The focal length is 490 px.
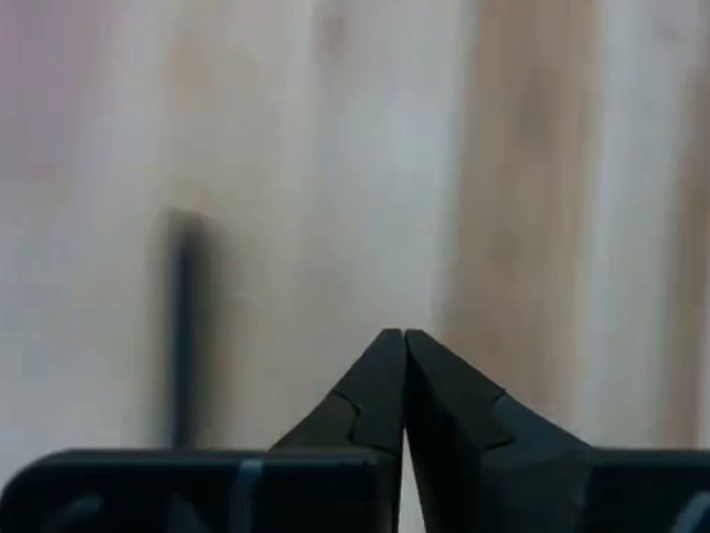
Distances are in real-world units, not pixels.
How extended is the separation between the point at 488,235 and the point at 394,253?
2.9cm

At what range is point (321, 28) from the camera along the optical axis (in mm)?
145

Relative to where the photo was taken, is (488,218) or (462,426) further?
(488,218)

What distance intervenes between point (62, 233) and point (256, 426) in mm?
76

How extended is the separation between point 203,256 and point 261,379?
0.038 m

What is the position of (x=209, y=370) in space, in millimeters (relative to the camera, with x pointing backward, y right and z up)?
(-138, -41, -29)

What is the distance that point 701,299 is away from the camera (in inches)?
5.89

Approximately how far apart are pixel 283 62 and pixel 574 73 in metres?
0.089

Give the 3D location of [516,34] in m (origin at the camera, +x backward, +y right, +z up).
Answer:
(-0.149, 0.050, 0.072)

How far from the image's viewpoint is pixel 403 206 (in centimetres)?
14.4

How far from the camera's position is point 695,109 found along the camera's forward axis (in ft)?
0.501

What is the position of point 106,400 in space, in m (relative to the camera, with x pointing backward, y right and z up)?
(-0.135, -0.068, -0.037)

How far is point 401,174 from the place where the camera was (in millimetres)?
145

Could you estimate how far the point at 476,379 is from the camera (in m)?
0.078

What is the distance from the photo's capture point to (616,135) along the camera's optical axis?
0.150 metres

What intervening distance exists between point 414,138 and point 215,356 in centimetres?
8.5

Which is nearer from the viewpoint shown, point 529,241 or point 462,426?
point 462,426

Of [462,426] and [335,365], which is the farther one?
[335,365]

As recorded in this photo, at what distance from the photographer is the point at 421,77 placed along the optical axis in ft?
0.481

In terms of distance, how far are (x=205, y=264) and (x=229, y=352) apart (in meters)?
0.026

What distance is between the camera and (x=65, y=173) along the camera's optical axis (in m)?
0.137
